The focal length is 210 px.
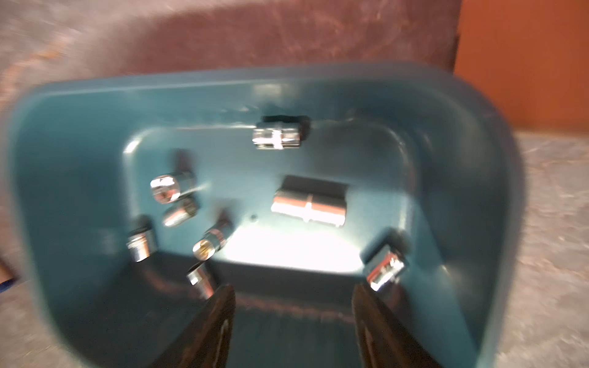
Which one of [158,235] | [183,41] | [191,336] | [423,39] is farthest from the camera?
[158,235]

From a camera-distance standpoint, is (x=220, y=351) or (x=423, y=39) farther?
(x=423, y=39)

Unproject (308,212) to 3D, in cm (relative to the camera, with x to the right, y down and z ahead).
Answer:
(1.2, 2.0, 14.0)

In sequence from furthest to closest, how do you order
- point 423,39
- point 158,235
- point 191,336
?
point 158,235, point 423,39, point 191,336

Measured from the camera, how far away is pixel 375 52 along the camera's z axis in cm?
12.6

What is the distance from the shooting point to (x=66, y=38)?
164 mm

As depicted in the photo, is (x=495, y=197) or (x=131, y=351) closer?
(x=495, y=197)

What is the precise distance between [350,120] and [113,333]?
0.701 feet

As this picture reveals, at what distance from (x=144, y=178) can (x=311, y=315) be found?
16.9cm

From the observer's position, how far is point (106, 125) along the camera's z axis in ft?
0.460

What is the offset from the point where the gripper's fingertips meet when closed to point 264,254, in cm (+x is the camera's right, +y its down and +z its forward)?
(-2.0, 0.3, 6.7)

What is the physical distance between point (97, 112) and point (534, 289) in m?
0.294

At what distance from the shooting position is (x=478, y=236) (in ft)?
0.277

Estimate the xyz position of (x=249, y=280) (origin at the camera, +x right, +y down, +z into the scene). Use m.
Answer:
(-0.033, 0.077, 0.170)

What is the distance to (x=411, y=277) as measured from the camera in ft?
0.452

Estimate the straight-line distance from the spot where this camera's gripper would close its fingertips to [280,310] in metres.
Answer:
0.084

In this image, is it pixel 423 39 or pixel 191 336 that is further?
pixel 423 39

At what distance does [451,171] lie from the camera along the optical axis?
0.319 feet

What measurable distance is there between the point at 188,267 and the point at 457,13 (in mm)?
248

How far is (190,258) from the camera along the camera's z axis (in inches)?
6.95

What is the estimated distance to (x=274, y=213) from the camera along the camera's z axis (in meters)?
0.155

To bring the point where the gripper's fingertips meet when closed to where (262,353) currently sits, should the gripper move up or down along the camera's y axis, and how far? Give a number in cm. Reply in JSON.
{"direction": "down", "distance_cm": 5.7}

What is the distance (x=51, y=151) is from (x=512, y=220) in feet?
0.748

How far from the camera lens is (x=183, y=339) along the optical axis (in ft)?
0.215

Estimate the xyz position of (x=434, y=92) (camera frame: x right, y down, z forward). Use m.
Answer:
(0.049, -0.028, 0.069)

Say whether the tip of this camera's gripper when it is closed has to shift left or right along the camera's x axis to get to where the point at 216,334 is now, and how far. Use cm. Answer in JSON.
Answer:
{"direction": "left", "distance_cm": 2.9}

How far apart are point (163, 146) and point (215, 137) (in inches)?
1.80
